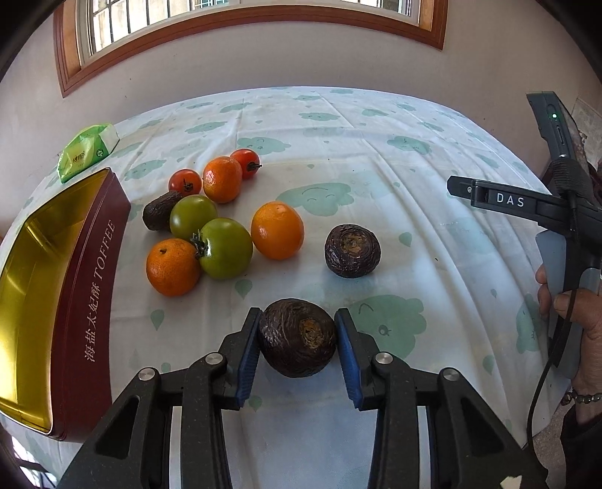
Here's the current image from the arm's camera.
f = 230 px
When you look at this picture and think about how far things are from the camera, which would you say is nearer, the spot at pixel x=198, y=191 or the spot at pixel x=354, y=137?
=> the spot at pixel x=198, y=191
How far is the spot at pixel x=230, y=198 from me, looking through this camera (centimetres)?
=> 18.3 cm
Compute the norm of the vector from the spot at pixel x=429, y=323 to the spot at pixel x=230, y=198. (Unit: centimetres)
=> 17.7 cm
